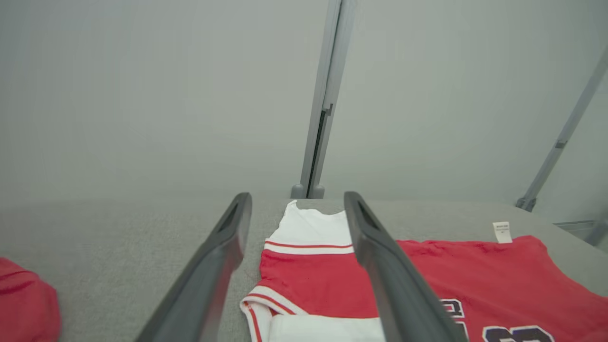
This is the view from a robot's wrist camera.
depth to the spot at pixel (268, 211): 38 centimetres
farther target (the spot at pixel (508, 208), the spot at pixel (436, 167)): The spot at pixel (436, 167)
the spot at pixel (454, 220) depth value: 44 centimetres
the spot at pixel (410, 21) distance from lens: 61 centimetres
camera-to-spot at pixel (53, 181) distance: 59 centimetres
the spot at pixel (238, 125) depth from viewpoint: 64 centimetres
